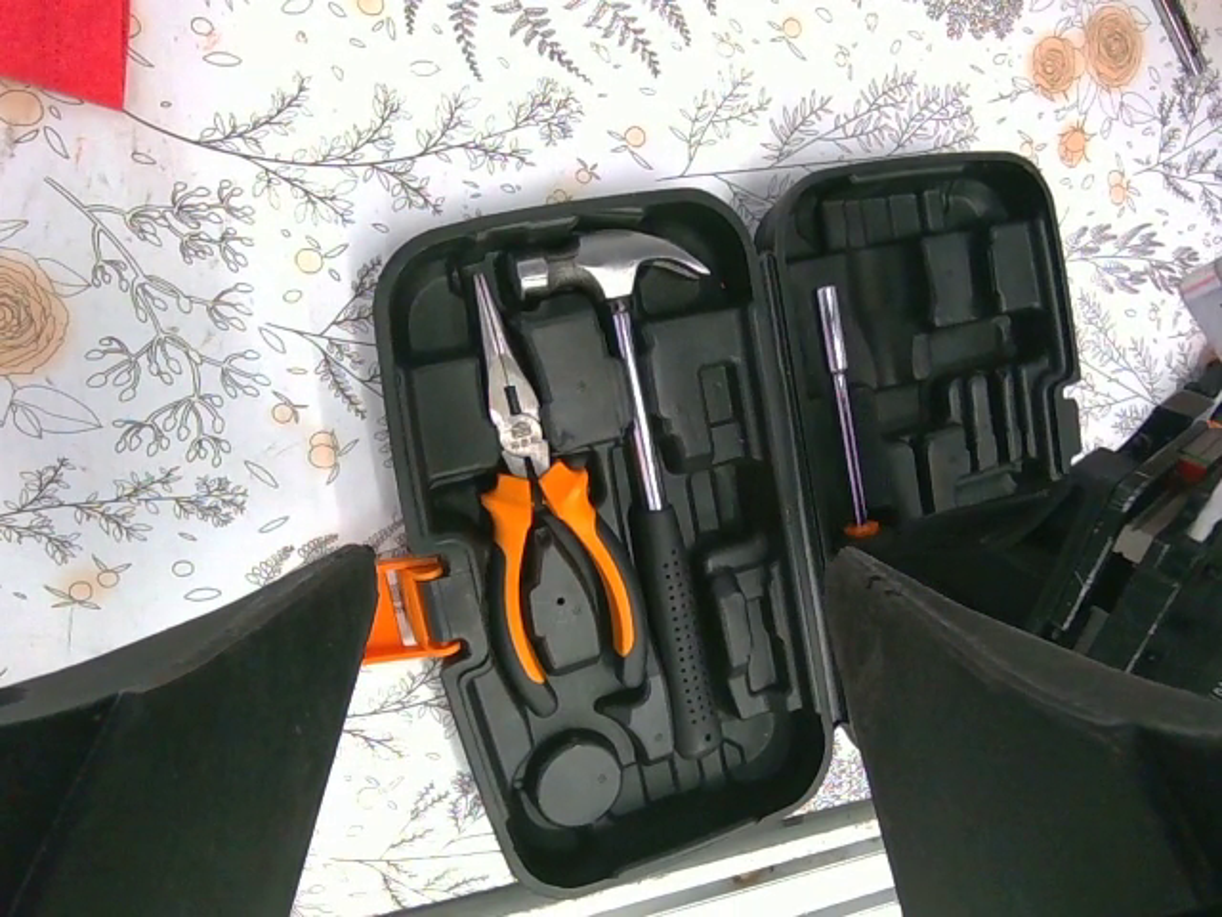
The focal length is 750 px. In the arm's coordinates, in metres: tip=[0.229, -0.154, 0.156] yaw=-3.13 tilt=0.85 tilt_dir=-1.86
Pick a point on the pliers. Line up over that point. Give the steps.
Pliers: at (531, 476)
Where the gripper would land: (491, 495)
Error right in the picture ~ 0.015 m
Error up in the picture ~ 0.007 m
Picture right, in the arm's axes = (cos(yaw), sin(yaw)) = (cos(-3.13), sin(-3.13)) = (-1.000, -0.012)
Picture up, in the arm's axes = (-sin(yaw), cos(yaw)) = (0.012, -1.000)
Move = error right * picture right + error up * picture up = 0.015 * (-1.000, -0.012) + 0.007 * (0.012, -1.000) = (-0.015, -0.007) m
New position = tip + move = (0.229, -0.154) + (-0.015, -0.007) = (0.214, -0.161) m
Length of the move = sqrt((-0.015)**2 + (-0.007)**2) = 0.017 m
Already lined up (within 0.02 m)? 0.017 < 0.02, so yes
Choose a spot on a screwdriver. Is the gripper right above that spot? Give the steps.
Screwdriver: at (863, 526)
Where the gripper would land: (491, 495)
Error right in the picture ~ 0.157 m
Error up in the picture ~ -0.017 m
Picture right, in the arm's axes = (cos(yaw), sin(yaw)) = (cos(-3.13), sin(-3.13)) = (-1.000, -0.012)
Picture up, in the arm's axes = (-sin(yaw), cos(yaw)) = (0.012, -1.000)
Move = error right * picture right + error up * picture up = 0.157 * (-1.000, -0.012) + (-0.017) * (0.012, -1.000) = (-0.157, 0.015) m
New position = tip + move = (0.229, -0.154) + (-0.157, 0.015) = (0.072, -0.139) m
Length of the move = sqrt((-0.157)**2 + 0.015**2) = 0.158 m
Lined up (within 0.02 m)? 0.158 >= 0.02, so no
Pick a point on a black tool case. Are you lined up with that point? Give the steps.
Black tool case: at (936, 247)
Where the gripper would land: (491, 495)
Error right in the picture ~ 0.189 m
Error up in the picture ~ 0.101 m
Picture right, in the arm's axes = (cos(yaw), sin(yaw)) = (cos(-3.13), sin(-3.13)) = (-1.000, -0.012)
Picture up, in the arm's axes = (-sin(yaw), cos(yaw)) = (0.012, -1.000)
Move = error right * picture right + error up * picture up = 0.189 * (-1.000, -0.012) + 0.101 * (0.012, -1.000) = (-0.188, -0.103) m
New position = tip + move = (0.229, -0.154) + (-0.188, -0.103) = (0.041, -0.257) m
Length of the move = sqrt((-0.188)**2 + (-0.103)**2) = 0.214 m
Lined up (within 0.02 m)? 0.214 >= 0.02, so no
